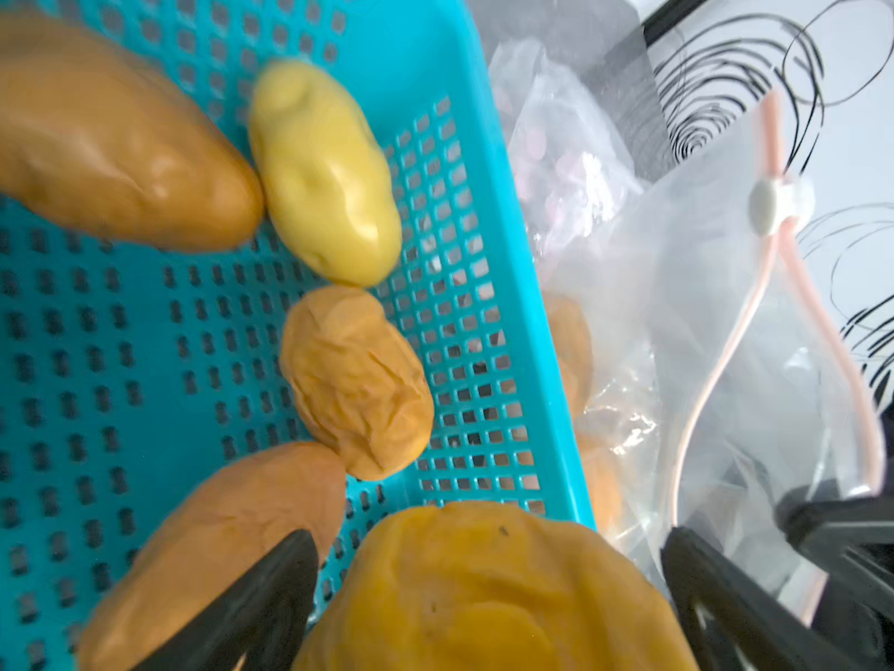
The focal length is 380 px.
1. To blur out the part of the teal plastic basket near 120,385 for privacy, which half of the image should I blur, left or right?
left
2. Taking x to grow rightward, would the offset dx = x_centre - x_object for the teal plastic basket near 120,385 be negative or positive?
positive
3. Seen from the wrist camera, should the robot steer its gripper right or left to retreat from the yellow-green potato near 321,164?
right
